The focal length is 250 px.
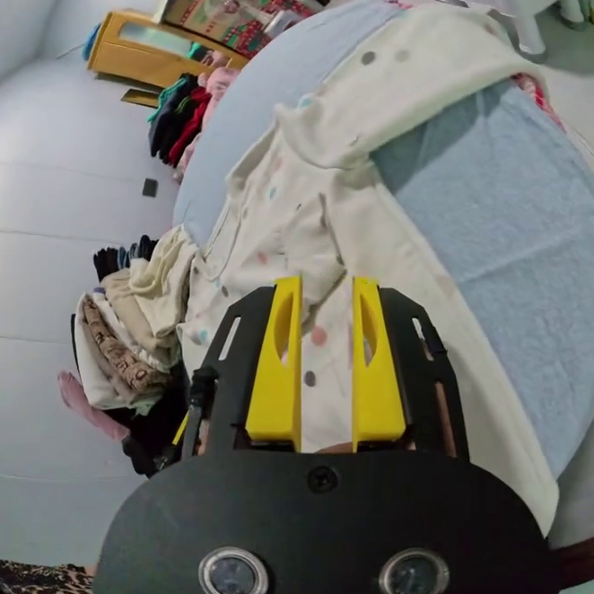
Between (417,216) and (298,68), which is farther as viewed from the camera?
(298,68)

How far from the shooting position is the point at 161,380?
579mm

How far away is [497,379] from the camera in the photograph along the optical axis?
0.101 metres

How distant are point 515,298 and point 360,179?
0.138 m

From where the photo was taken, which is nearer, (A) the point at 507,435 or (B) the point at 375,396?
(B) the point at 375,396

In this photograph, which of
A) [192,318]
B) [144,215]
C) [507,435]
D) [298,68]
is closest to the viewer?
[507,435]

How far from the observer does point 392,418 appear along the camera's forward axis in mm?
61

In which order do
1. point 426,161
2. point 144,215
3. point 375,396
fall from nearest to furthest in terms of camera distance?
1. point 375,396
2. point 426,161
3. point 144,215

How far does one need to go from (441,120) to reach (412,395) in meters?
0.186

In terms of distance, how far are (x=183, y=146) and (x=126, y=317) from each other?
1133mm

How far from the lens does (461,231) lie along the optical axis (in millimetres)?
129

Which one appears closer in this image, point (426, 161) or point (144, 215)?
point (426, 161)

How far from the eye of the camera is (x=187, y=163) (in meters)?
1.252

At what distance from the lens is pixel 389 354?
0.254 feet

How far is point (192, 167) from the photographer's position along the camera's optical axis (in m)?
0.754

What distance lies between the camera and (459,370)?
11.9 cm

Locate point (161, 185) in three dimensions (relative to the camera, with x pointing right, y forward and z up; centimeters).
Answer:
(-86.0, 136.8, 68.3)

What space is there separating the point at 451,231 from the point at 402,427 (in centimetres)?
12.8

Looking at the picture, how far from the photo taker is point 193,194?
67.8 cm

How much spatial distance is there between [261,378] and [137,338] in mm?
609

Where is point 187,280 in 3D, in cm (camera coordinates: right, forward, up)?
(-24.9, 54.5, 3.7)

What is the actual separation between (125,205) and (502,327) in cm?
162.1

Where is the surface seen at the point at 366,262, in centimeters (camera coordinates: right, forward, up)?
(5.0, 17.6, 2.5)
